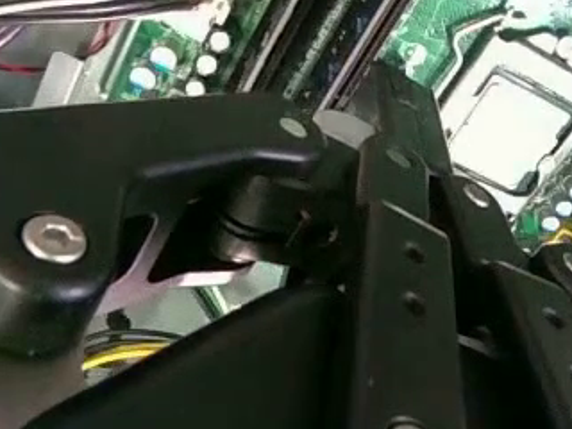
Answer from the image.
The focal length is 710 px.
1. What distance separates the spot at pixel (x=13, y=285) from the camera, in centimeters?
About 7 centimeters from the camera.
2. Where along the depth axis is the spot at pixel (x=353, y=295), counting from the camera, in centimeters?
Its depth is about 8 centimeters.
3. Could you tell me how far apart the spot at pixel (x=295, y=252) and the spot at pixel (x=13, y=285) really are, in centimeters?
The distance is about 5 centimeters.
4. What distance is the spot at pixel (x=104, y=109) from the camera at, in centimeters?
I'd estimate 10 centimeters.
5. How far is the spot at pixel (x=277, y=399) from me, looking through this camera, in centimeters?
Looks like 8 centimeters.
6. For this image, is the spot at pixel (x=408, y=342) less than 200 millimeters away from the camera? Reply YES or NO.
YES.
